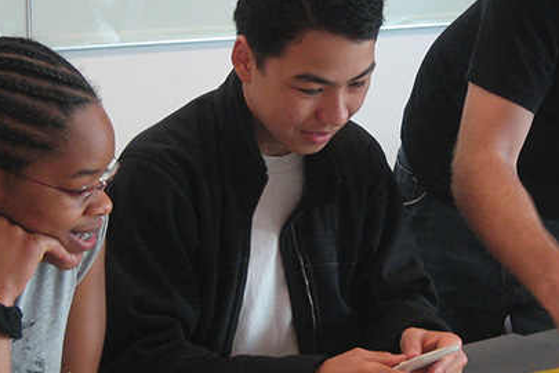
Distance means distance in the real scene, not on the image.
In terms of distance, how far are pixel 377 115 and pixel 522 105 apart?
62.9 inches

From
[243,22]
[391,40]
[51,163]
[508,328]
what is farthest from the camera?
[391,40]

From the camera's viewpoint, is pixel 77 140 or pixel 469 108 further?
pixel 469 108

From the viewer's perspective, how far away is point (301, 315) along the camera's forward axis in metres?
1.55

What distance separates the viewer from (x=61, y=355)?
1368 millimetres

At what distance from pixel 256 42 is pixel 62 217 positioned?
1.30 ft

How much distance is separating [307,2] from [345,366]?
1.54 ft

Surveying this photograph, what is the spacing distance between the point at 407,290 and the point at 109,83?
1287mm

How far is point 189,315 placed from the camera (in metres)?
1.44

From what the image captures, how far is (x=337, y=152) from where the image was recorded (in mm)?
1575

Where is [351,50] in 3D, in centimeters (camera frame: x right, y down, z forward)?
(9, -18, 143)

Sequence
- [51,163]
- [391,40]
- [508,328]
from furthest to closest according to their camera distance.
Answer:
[391,40]
[508,328]
[51,163]

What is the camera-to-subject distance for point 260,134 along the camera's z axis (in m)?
1.54

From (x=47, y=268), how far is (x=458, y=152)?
1.89ft

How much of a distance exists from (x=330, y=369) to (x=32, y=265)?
37 centimetres

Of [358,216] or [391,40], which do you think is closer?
[358,216]

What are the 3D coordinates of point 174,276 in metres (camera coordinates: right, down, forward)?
(-0.13, 0.12, 1.44)

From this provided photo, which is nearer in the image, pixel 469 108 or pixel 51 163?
pixel 51 163

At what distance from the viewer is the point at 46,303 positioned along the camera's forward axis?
136 centimetres

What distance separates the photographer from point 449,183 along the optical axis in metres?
1.93

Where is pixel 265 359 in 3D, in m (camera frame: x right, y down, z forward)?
(-0.02, 0.21, 1.37)

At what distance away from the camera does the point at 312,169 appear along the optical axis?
1567mm

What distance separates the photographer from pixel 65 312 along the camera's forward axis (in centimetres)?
137
